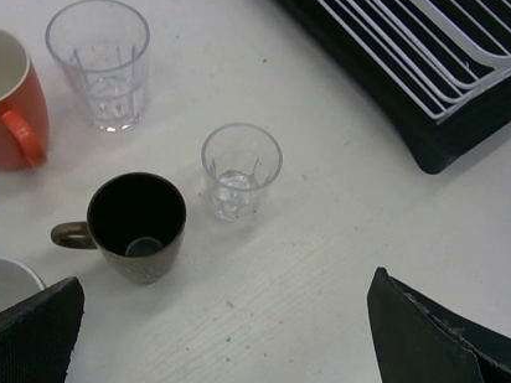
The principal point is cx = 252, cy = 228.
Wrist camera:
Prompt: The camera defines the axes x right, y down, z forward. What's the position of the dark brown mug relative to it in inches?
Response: (-3.7, -0.1, 15.4)

